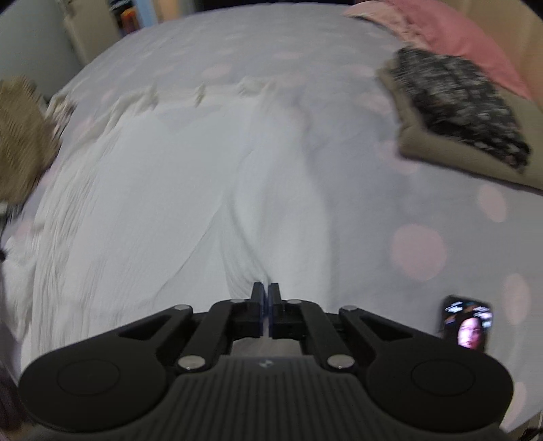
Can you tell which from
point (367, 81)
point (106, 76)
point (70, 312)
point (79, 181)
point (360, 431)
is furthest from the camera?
point (106, 76)

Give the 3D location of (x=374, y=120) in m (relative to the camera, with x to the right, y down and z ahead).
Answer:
(0.179, -0.186, 0.376)

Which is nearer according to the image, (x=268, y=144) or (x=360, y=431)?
(x=360, y=431)

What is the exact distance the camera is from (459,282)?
0.228m

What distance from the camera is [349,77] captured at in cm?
46.0

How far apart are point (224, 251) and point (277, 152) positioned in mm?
156

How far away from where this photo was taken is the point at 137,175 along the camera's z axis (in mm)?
338

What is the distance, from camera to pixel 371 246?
0.262 m

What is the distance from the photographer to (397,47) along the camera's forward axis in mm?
585

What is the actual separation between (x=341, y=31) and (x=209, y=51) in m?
0.462

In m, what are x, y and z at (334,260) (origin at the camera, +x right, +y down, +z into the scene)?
(0.067, 0.031, 0.255)

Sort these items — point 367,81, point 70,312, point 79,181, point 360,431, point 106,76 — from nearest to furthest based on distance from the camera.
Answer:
point 360,431
point 70,312
point 79,181
point 367,81
point 106,76

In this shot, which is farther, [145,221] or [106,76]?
[106,76]

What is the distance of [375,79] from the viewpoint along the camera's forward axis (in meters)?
0.455

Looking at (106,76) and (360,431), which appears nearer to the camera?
(360,431)

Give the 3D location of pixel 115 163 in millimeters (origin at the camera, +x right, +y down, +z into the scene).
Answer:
(-254, -110, 358)

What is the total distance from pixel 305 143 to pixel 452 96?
0.266 meters

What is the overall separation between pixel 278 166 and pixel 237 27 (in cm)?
82.0

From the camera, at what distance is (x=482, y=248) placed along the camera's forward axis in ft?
0.798

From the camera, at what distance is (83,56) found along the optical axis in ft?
4.104

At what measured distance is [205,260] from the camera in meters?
0.265

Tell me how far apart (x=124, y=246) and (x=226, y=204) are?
5.55 inches

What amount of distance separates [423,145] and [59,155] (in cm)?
71.7
